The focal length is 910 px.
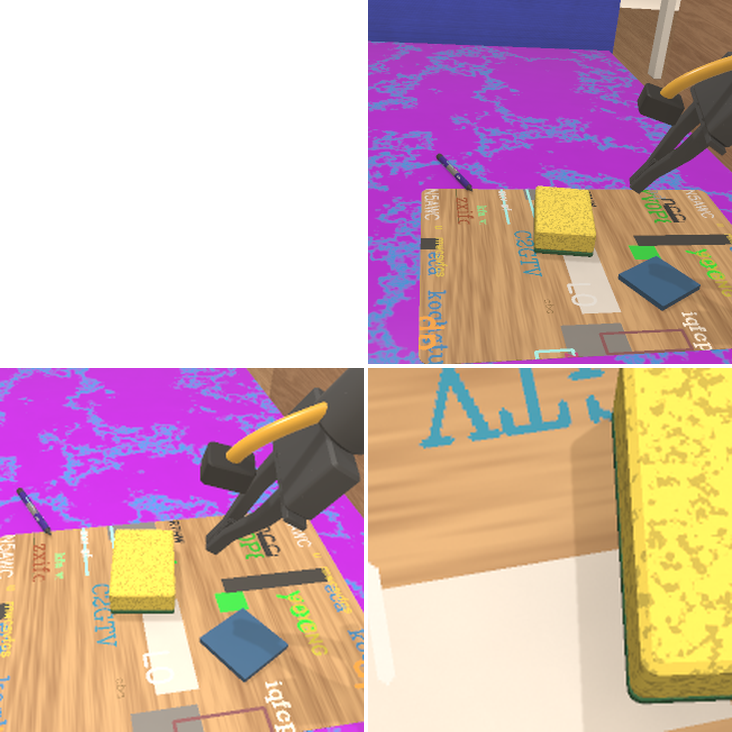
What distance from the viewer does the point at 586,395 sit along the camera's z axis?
0.225 m

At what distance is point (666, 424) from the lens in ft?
0.608

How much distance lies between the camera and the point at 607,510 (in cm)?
21.5

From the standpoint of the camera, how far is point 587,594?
208 mm

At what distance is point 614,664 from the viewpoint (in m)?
0.202

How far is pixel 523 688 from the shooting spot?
200mm
